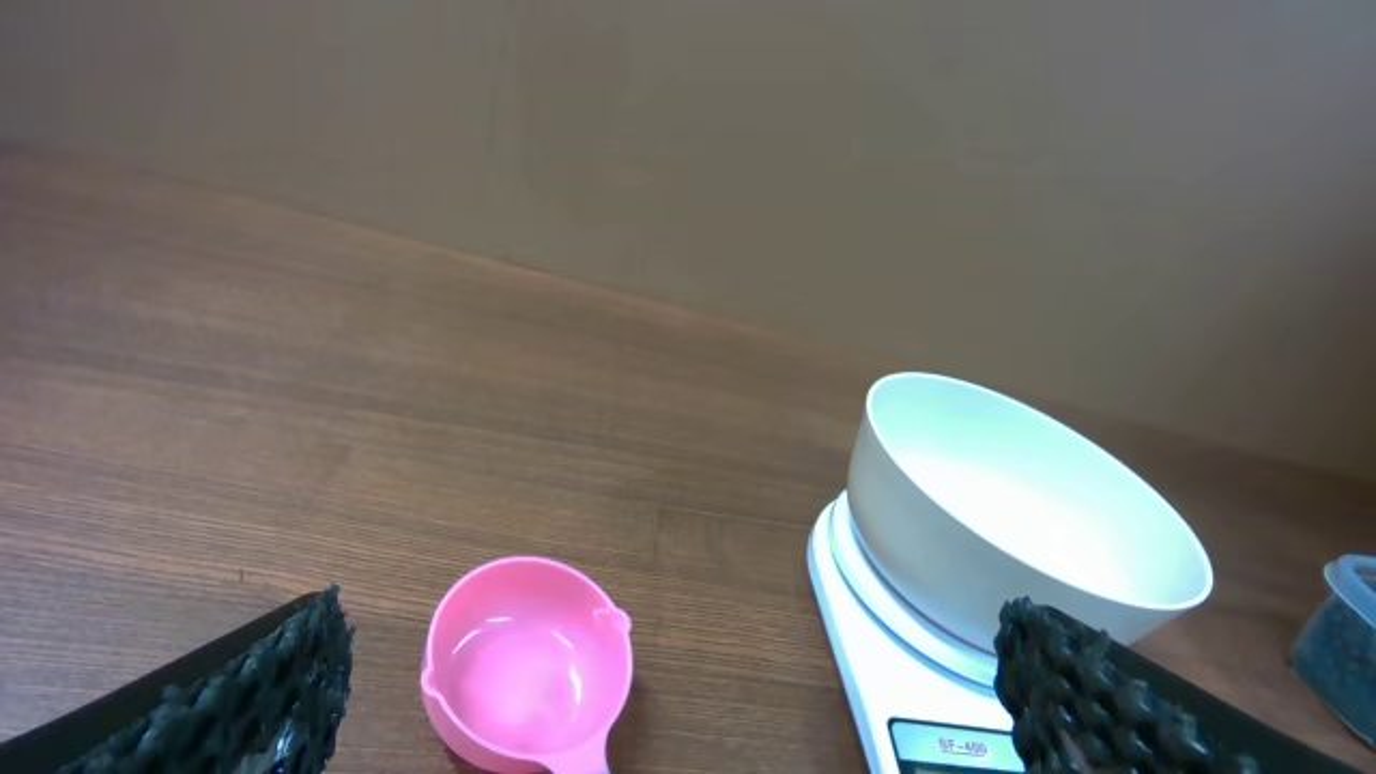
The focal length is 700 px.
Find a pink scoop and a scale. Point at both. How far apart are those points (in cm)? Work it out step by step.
Pink scoop: at (527, 643), depth ≈ 27.0 cm
Scale: at (934, 723), depth ≈ 28.7 cm
Gap in the image plane ≈ 16.9 cm
Depth gap = 28.7 - 27.0 = 1.7 cm
Total distance = √(gap in the image plane² + depth gap²) = √(16.9² + 1.7²) = 17.0 cm
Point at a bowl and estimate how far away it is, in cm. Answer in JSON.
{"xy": [1005, 514], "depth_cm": 39.7}
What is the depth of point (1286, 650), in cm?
45.9
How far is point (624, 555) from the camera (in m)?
0.347
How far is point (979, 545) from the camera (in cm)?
26.8
